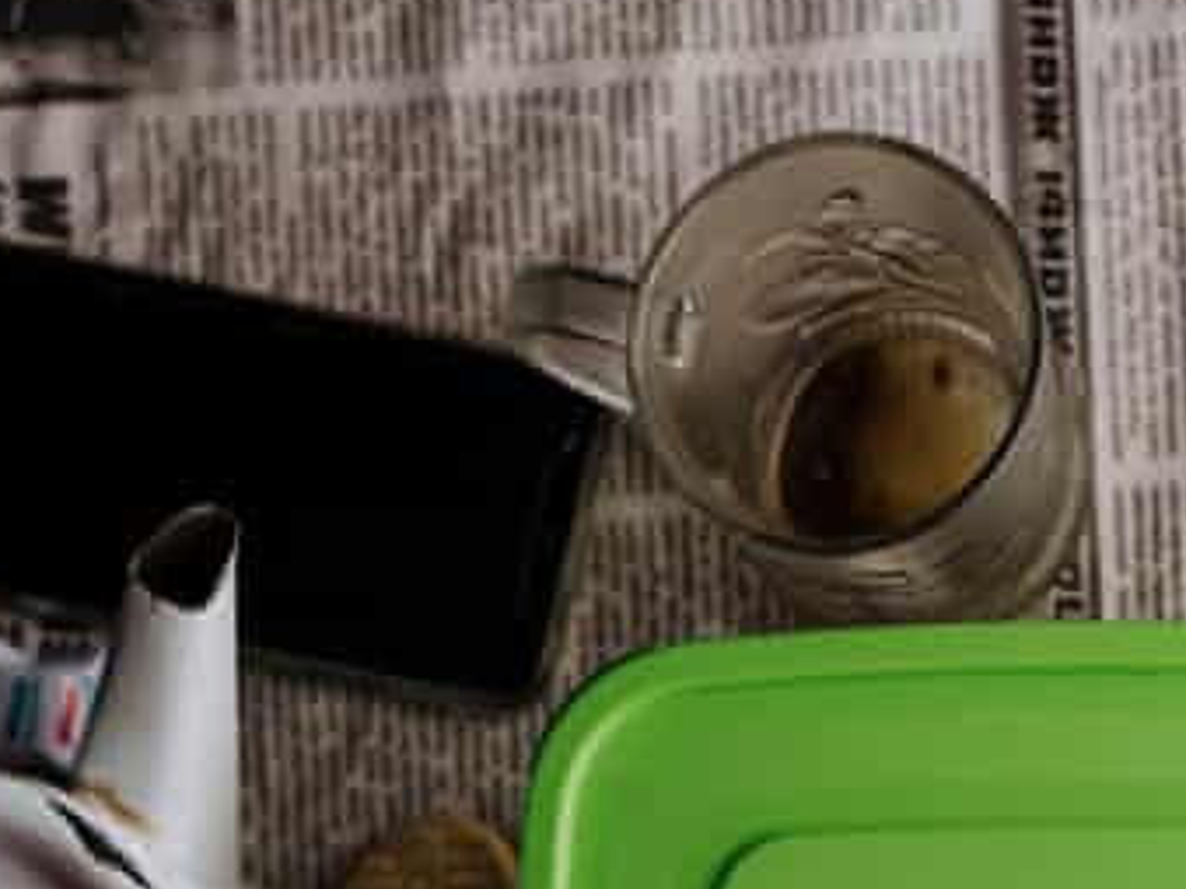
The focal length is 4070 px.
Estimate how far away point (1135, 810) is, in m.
0.702
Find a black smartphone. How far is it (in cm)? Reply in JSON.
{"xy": [246, 428], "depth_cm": 84.4}
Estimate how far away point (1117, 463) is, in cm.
83.0
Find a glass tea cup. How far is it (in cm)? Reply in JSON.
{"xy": [841, 383], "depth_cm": 82.4}
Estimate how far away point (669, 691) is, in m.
0.706
